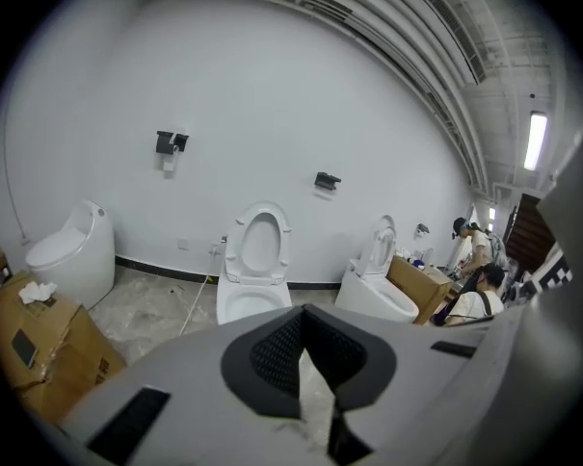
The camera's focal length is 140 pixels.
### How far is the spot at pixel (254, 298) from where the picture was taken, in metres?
Roughly 0.777 m.

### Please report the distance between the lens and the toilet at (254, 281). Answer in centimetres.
The camera is 74.4 cm from the toilet at (254, 281).

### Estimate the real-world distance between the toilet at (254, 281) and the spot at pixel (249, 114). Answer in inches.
roughly 40.7 in

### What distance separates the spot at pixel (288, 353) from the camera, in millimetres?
78 mm.

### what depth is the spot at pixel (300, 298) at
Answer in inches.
The camera is 50.9 in from the spot at pixel (300, 298).

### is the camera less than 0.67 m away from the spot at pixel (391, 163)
no

